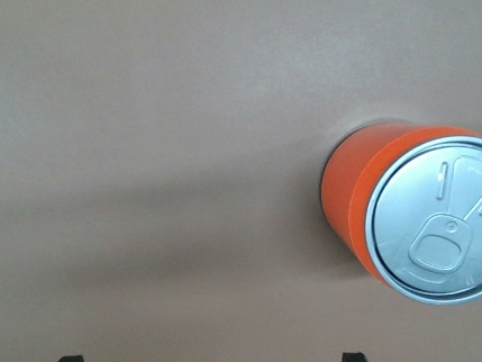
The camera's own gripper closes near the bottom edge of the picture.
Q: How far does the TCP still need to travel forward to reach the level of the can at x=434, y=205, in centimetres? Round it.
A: About 25 centimetres.
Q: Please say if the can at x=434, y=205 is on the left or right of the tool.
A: Right, no doubt.
